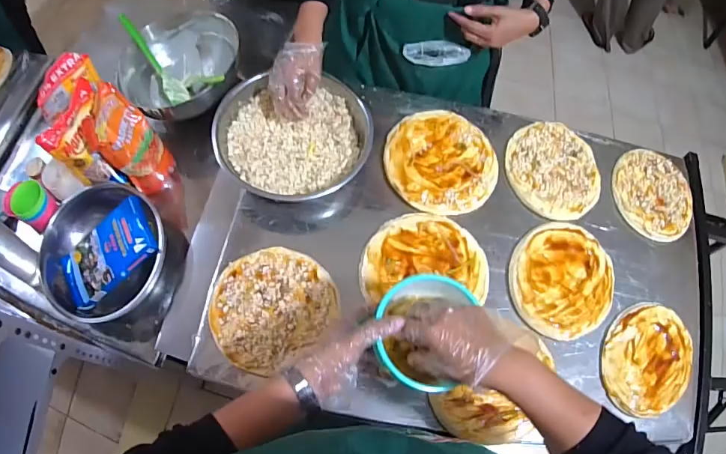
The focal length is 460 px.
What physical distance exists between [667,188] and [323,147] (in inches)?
27.10

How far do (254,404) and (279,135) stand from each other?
1.559 ft

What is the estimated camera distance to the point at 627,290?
73.4 cm

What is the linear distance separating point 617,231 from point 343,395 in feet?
1.958

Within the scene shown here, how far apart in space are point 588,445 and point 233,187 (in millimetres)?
661

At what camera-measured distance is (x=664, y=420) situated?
637 mm

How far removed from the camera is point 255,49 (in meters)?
0.984

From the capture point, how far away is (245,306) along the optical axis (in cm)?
67.0

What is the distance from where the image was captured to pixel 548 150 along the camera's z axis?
2.642 feet

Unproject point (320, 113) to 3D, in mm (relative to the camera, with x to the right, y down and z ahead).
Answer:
(-75, -200, 791)

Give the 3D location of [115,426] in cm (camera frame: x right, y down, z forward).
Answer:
(-79.5, 68.4, 125.1)

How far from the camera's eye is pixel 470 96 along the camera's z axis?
3.056 feet

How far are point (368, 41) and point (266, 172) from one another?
31.7 cm

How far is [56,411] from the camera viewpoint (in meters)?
1.285

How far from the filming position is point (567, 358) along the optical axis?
2.268ft

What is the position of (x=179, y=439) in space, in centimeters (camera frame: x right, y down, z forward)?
(-17.4, 21.2, 38.9)

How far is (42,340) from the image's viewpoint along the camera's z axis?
0.577m
